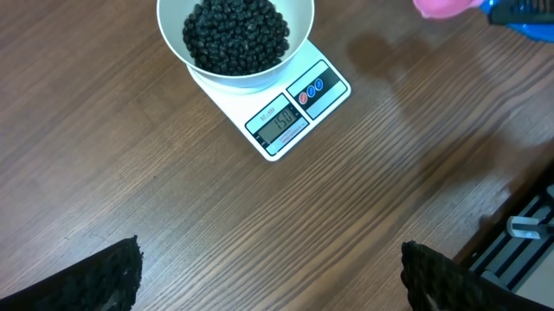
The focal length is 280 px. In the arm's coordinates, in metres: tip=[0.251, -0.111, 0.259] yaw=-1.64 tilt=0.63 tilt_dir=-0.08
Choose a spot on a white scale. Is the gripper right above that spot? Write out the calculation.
White scale: at (275, 113)
Where the gripper would land: (275, 218)
Gap right in the image: about -0.002 m
Gap up in the image: about 0.133 m
Image right, in the arm's axes = (cos(yaw), sin(yaw)) = (cos(-1.64), sin(-1.64)) = (-0.069, -0.998)
Image up, in the arm's axes = (-sin(yaw), cos(yaw)) = (0.998, -0.069)
Move = gap right * image right + gap up * image up = -0.002 * (-0.069, -0.998) + 0.133 * (0.998, -0.069) = (0.133, -0.007) m
New position = tip + move = (0.251, -0.111) + (0.133, -0.007) = (0.384, -0.118) m
Distance to move = sqrt(0.133^2 + (-0.007)^2) = 0.133 m
Lined up (within 0.02 m)? 0.133 >= 0.02, so no
